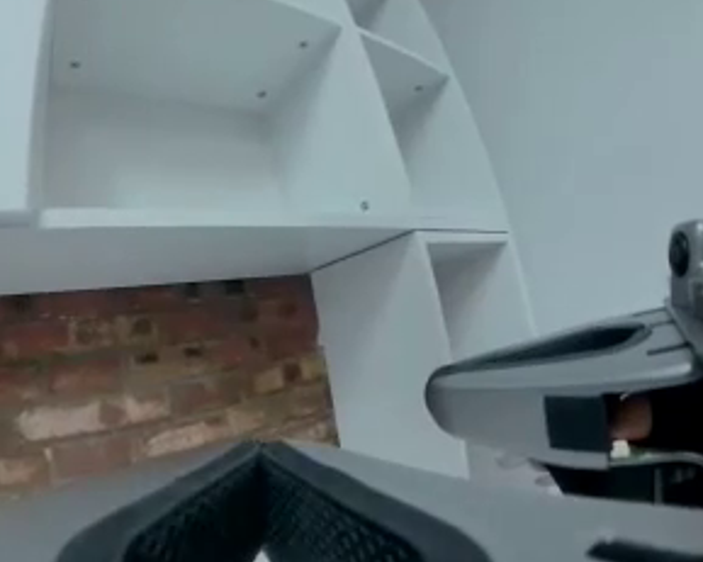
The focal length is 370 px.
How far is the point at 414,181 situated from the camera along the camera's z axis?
0.76 meters

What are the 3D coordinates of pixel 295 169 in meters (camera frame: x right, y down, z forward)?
(-0.086, -0.182, 0.578)

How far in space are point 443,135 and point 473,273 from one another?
10.59 inches

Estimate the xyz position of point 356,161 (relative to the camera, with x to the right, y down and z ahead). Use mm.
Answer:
(9, -156, 476)

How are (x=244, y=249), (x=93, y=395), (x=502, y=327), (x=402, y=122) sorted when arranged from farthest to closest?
(x=402, y=122), (x=502, y=327), (x=93, y=395), (x=244, y=249)

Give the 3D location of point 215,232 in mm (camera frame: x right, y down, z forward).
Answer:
(-116, -42, 302)

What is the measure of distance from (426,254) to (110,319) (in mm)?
459

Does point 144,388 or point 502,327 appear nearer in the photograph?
point 144,388

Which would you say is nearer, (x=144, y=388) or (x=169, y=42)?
(x=169, y=42)

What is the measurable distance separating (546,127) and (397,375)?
0.76 metres

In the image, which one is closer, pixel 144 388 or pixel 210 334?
pixel 144 388

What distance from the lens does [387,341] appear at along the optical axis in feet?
1.62

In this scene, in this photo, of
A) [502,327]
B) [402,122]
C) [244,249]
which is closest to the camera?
[244,249]

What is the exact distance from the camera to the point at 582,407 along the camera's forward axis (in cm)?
10.6

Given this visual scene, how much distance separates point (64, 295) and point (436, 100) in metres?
0.75

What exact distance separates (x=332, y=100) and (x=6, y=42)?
0.41m

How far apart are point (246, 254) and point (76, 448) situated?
38.8cm

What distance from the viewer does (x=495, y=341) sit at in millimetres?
672

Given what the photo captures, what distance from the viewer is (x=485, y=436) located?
13.2cm

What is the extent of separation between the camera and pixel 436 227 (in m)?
0.49

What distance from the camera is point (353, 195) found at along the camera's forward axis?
0.49 metres

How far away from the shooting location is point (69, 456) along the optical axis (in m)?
0.40

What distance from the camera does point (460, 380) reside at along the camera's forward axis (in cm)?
13.6
